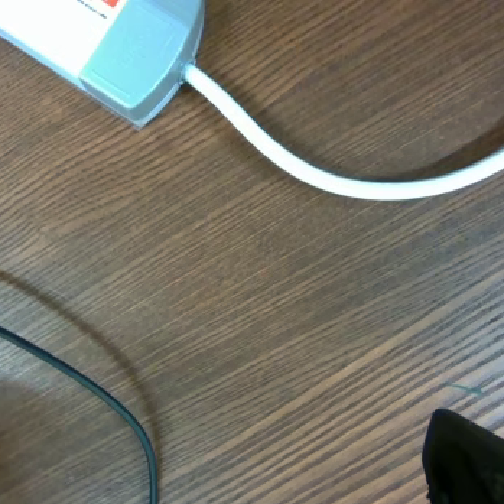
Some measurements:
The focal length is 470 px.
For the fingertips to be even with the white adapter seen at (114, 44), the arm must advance 14.5 cm.
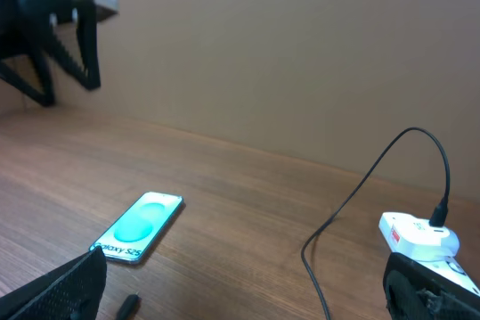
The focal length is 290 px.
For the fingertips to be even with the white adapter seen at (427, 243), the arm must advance 18.7 cm.
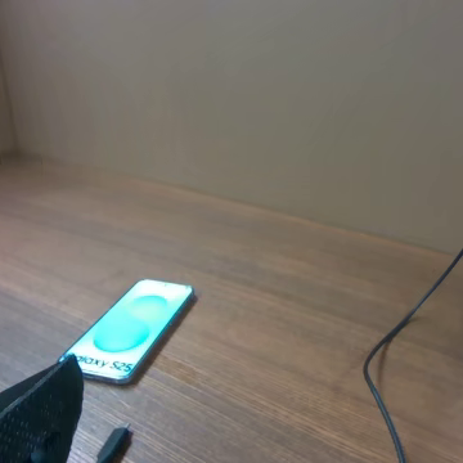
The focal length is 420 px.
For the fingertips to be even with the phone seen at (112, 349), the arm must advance 21.7 cm.
